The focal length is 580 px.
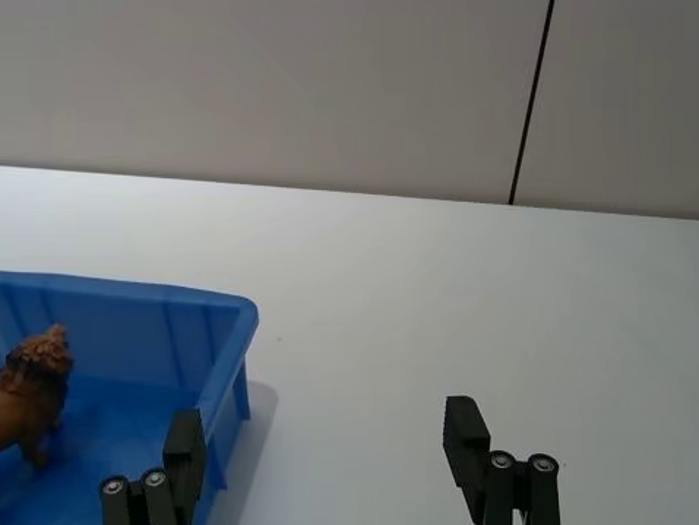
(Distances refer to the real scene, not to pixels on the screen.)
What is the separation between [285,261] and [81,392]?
185 millimetres

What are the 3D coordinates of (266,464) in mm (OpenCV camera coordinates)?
(-44, 108, 303)

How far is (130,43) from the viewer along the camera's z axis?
1.670 feet

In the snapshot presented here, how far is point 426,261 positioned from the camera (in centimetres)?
46.5

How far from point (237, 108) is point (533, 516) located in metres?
0.47

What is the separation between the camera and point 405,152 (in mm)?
539

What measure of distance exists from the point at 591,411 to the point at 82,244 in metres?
0.40

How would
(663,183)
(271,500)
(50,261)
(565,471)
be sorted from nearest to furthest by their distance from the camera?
(271,500)
(565,471)
(50,261)
(663,183)

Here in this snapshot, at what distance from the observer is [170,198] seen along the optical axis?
536 millimetres

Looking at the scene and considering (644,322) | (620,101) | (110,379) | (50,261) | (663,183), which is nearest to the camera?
(110,379)

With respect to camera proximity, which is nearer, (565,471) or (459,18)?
(565,471)

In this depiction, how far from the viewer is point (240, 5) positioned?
1.581 feet

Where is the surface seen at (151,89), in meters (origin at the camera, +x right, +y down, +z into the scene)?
(-0.187, -0.163, 0.532)

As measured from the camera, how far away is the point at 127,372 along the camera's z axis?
13.16 inches

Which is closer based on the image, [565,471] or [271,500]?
[271,500]

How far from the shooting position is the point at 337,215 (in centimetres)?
51.7

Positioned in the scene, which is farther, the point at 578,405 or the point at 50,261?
the point at 50,261

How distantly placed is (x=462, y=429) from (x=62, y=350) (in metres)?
0.21

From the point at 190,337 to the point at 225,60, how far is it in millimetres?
297

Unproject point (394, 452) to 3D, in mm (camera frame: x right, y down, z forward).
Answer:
(24, 104, 314)

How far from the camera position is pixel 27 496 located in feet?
0.91

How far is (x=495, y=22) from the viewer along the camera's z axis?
0.47 metres

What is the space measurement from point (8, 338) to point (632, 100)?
1.626 ft
